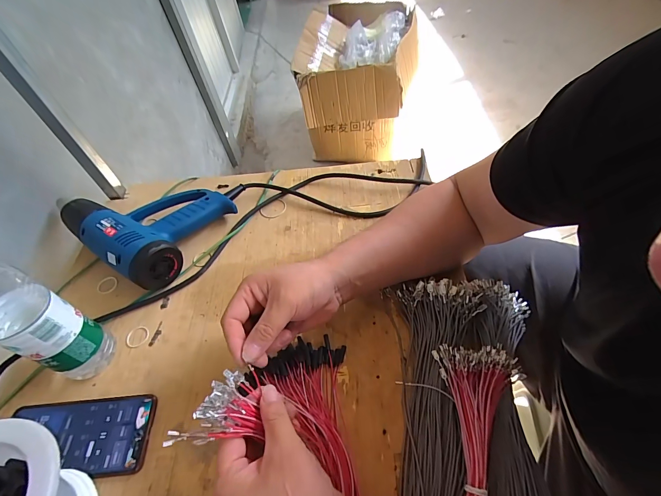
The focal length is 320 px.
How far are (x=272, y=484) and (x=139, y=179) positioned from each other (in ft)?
2.65

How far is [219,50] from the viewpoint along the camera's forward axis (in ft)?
5.53

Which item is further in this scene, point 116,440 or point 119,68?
point 119,68

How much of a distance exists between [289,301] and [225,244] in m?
0.24

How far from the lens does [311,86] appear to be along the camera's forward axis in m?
1.33

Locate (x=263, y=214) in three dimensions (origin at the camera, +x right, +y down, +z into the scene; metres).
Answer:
(-0.113, -0.057, 0.550)

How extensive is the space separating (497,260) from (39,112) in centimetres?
72.2

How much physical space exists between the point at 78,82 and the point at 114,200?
264mm

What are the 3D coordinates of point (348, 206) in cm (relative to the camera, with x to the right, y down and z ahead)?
(3.1, -7.1, 54.9)

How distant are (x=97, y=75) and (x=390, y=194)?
0.68 meters

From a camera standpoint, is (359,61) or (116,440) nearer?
(116,440)

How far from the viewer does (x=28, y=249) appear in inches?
20.73

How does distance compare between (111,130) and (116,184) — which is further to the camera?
(111,130)

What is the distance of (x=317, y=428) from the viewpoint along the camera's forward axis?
0.34 m

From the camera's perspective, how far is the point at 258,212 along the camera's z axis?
550 millimetres

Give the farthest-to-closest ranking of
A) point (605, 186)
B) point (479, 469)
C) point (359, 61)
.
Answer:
point (359, 61) > point (479, 469) > point (605, 186)

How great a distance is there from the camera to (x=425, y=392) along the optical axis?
348mm

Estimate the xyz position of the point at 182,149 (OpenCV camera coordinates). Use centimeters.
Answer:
(-48.2, -32.2, 105.8)

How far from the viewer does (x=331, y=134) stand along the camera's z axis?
1.51 metres

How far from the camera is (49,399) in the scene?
38.5 cm

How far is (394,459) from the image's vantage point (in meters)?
0.33

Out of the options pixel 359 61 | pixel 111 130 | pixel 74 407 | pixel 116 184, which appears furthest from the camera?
pixel 359 61

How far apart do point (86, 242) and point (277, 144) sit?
1308 mm
